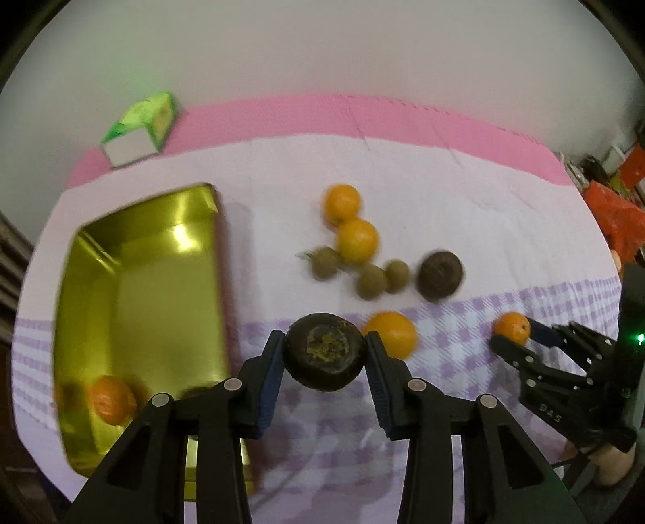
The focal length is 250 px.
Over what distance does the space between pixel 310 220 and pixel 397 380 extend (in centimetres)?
18.1

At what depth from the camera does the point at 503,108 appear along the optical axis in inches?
14.08

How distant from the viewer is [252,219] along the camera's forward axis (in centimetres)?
22.9

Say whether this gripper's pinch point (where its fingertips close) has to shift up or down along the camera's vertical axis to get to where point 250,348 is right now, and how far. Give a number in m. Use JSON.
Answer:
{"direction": "down", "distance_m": 0.022}

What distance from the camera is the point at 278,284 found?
200 millimetres

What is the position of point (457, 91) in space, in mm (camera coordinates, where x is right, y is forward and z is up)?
(272, 344, 366)

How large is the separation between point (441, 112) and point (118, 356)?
0.623 metres

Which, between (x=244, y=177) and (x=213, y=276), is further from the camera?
(x=244, y=177)

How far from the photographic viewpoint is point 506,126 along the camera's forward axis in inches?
15.73

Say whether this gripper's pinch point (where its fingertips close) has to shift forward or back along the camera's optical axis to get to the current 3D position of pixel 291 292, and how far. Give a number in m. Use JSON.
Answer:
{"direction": "forward", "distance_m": 0.067}

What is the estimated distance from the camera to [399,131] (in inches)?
12.92

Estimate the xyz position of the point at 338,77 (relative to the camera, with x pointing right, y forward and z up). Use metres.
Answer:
(0.027, 0.332, 0.340)

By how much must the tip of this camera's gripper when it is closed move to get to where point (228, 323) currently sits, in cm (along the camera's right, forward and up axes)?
(-6.0, 1.7, 0.2)

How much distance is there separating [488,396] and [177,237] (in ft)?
0.859

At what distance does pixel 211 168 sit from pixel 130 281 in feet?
0.535

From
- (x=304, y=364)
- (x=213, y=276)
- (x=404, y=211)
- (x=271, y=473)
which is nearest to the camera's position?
(x=304, y=364)

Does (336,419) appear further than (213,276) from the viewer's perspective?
No

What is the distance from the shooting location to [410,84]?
343mm

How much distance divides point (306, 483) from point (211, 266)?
193 millimetres

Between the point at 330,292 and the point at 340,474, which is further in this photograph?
the point at 330,292

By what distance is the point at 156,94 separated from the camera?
0.908 ft

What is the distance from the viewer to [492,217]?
260mm

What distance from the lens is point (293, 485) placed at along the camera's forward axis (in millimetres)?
128

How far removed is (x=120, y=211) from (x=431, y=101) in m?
0.537

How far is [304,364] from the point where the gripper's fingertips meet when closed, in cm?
3.0

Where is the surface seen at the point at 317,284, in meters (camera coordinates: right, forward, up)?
(-0.005, 0.202, -0.010)

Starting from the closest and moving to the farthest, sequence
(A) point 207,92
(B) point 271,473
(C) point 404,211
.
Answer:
(B) point 271,473, (C) point 404,211, (A) point 207,92
